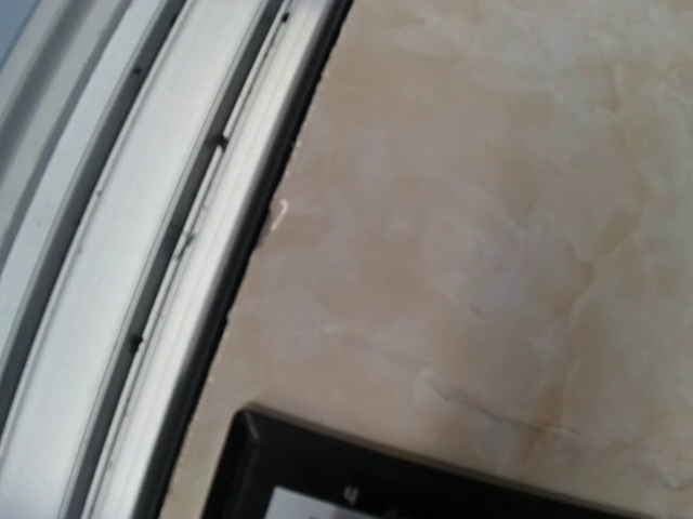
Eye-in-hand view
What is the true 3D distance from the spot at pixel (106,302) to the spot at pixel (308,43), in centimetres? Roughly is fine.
Approximately 9 cm.
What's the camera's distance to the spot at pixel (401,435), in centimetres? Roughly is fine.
It's 14 cm away.
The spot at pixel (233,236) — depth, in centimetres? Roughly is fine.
Approximately 14 cm.
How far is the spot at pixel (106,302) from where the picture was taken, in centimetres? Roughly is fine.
14 cm, roughly.
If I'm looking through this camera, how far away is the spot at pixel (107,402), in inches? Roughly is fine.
It's about 5 in away.
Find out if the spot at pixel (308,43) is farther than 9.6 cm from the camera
Yes.
